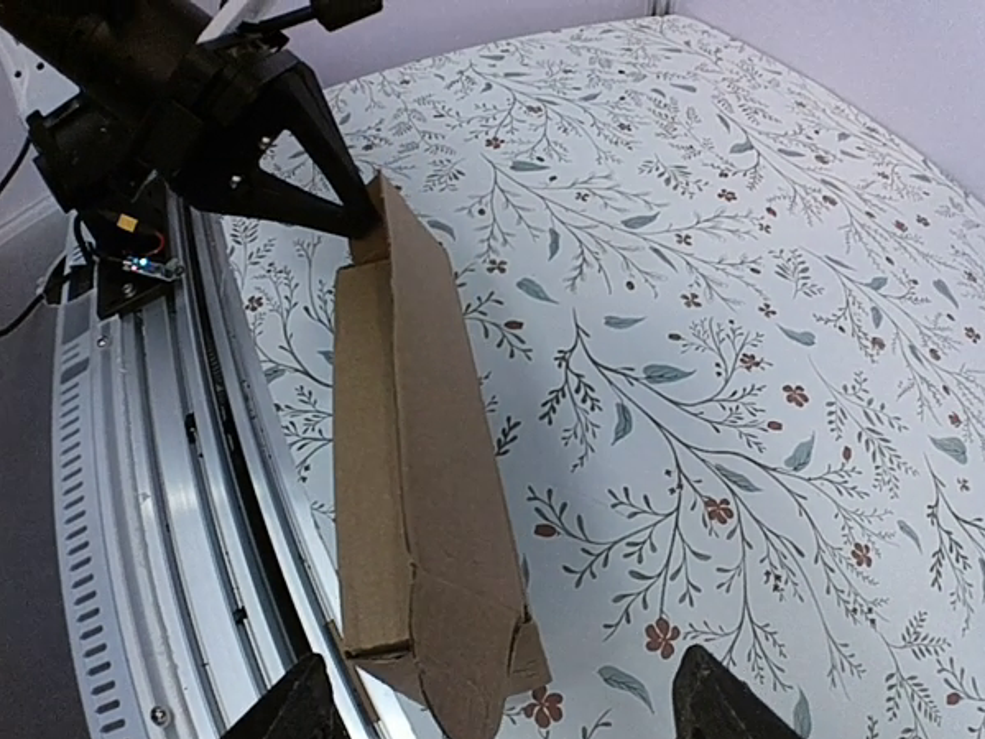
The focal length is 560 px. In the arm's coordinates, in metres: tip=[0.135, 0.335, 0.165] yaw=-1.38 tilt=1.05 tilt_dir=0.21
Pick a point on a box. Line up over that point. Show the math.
Box: pixel (397, 453)
Spot straight below the gripper: (517, 714)
Gap right in the image ≈ -0.033 m
Gap up in the image ≈ 0.072 m
Image right, in the arm's axes = (cos(yaw), sin(yaw)) = (cos(-1.38), sin(-1.38)) = (0.190, -0.982)
Image up, in the arm's axes = (-sin(yaw), cos(yaw)) = (0.982, 0.190)
Move = gap right × image right + gap up × image up = -0.033 × (0.190, -0.982) + 0.072 × (0.982, 0.190) = (0.064, 0.046) m
New position = tip + move = (0.135, 0.335) + (0.064, 0.046) = (0.199, 0.381) m
Length of the move = √(0.064² + 0.046²) = 0.079 m
Lined up before moving (within 0.02 m)? 0.079 ≥ 0.02, so no
